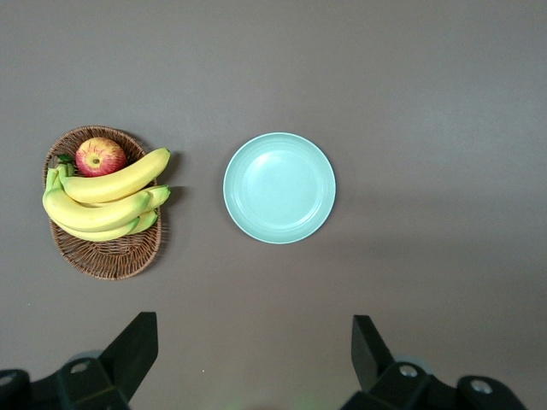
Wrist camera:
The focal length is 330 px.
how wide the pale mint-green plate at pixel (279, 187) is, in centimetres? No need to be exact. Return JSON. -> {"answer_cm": 20}
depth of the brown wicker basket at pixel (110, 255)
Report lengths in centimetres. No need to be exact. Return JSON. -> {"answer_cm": 63}
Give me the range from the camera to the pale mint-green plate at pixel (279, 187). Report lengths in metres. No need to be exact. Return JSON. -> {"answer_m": 0.61}
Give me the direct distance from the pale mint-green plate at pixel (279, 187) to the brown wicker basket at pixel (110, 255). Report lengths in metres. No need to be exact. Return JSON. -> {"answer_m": 0.35}
